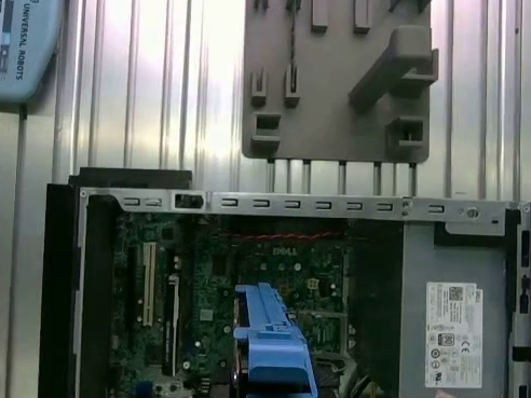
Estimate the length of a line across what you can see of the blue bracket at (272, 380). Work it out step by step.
True span ≈ 2.0 cm
Edges: (248, 383), (313, 377)
Span in the image = sqrt((313 - 248)^2 + (383 - 377)^2) = 65 px
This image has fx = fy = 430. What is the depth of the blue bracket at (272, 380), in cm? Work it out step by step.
Distance = focal length * true span / span in the image = 430 * 2.0 / 65 = 13.2 cm
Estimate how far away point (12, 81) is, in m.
0.440
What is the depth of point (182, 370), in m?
0.451
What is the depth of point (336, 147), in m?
0.474
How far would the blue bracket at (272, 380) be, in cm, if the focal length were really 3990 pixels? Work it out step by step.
Distance = focal length * true span / span in the image = 3990 * 2.0 / 65 = 122.8 cm
